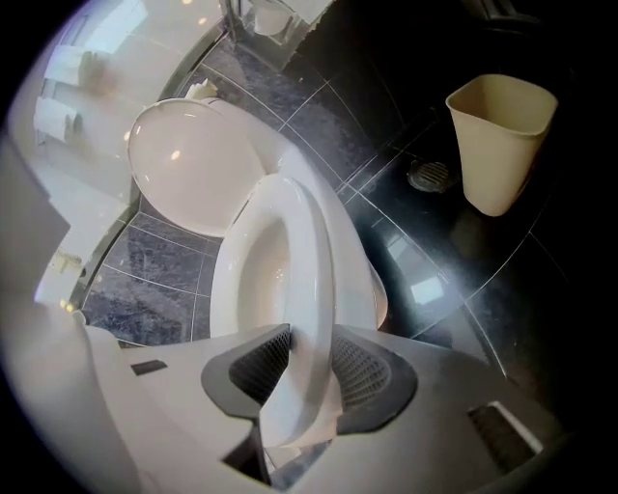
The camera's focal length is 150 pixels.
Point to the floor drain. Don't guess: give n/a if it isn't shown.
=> <429, 176>
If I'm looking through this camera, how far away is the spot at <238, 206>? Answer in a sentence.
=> Along the camera's viewing axis, the spot at <238, 206> is 37.8 centimeters out.
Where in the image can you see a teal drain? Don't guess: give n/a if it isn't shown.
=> n/a
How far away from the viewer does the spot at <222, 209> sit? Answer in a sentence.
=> The spot at <222, 209> appears at a camera distance of 37.7 centimeters.
